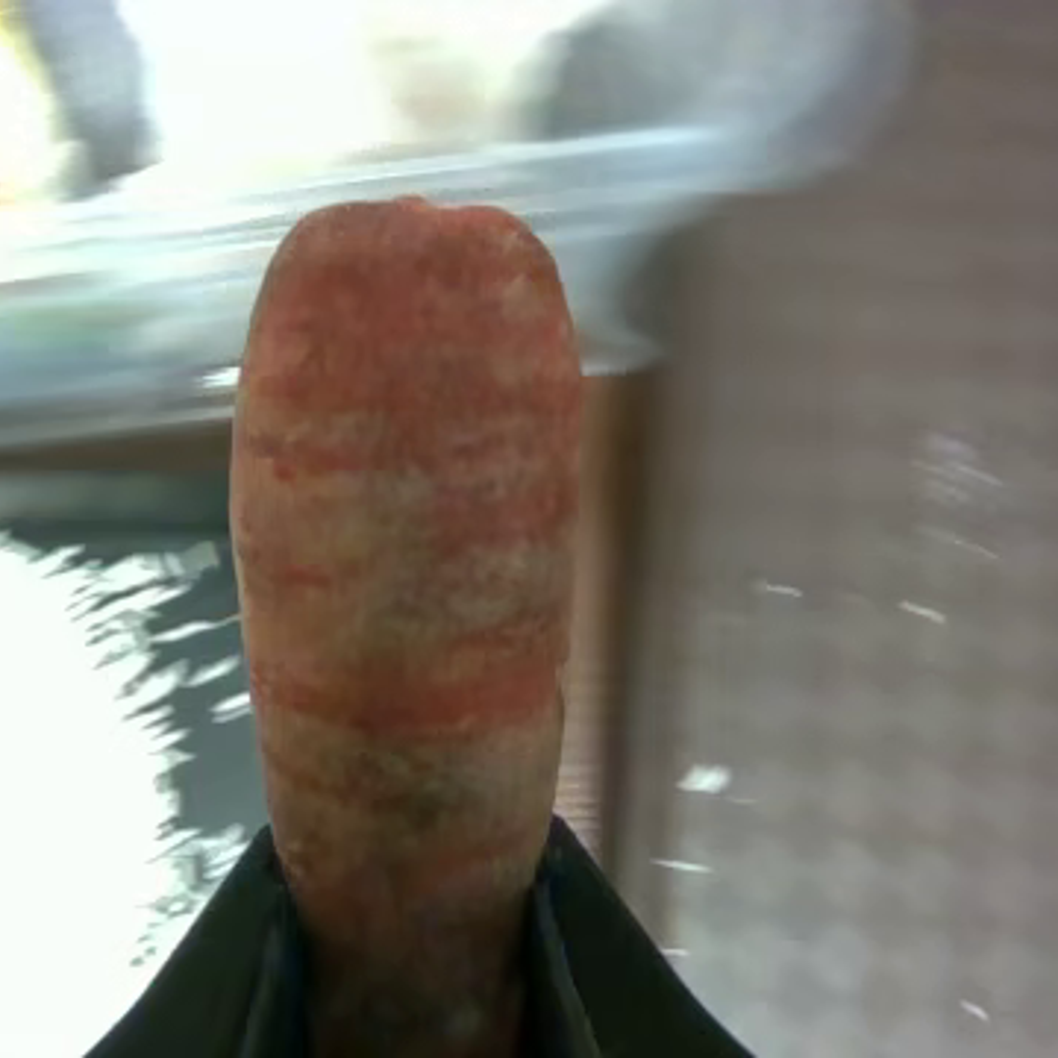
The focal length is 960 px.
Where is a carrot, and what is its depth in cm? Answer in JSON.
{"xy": [407, 407], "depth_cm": 6.8}
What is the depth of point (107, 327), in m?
0.214
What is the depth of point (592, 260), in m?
0.215
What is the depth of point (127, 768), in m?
0.209
